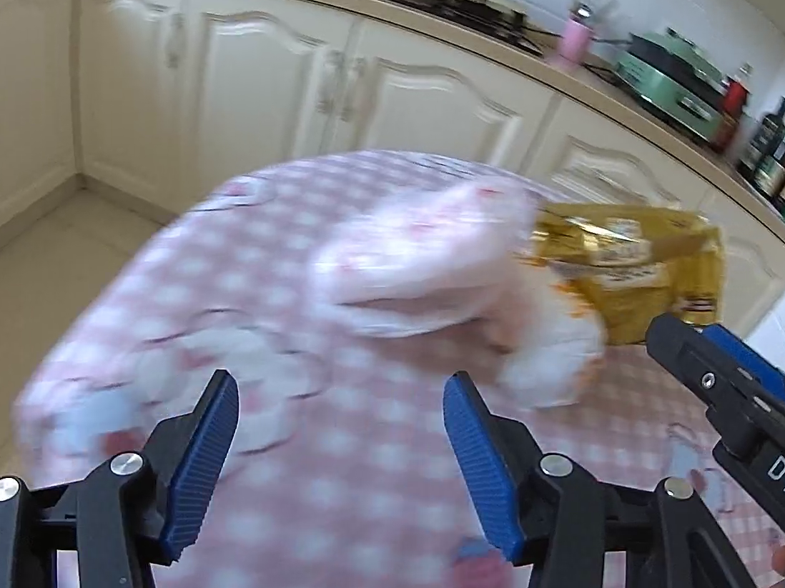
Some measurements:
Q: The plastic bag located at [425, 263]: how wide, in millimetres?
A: about 71 mm
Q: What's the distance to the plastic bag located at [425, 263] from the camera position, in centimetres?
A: about 20.1 cm
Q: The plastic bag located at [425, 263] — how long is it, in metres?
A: about 0.113 m
